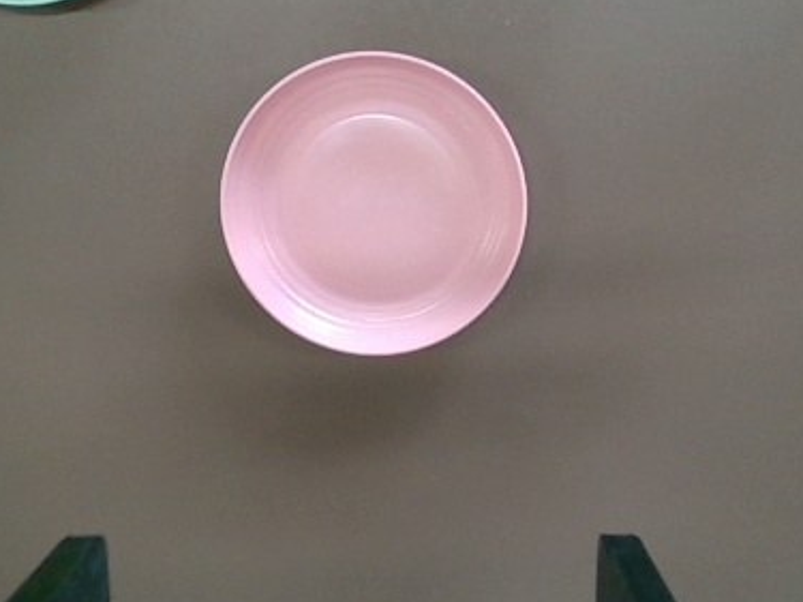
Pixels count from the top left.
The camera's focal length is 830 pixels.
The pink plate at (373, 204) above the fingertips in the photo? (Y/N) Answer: Y.
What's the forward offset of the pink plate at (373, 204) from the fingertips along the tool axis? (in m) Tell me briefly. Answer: To be level with the pink plate at (373, 204), the gripper must still advance 0.399 m.
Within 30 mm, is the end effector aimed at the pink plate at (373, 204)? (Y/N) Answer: N
